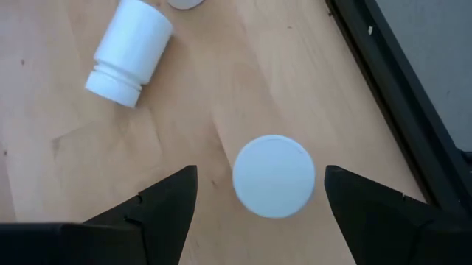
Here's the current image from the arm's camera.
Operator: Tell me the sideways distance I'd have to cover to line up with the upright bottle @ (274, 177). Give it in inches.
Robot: right: 0.2
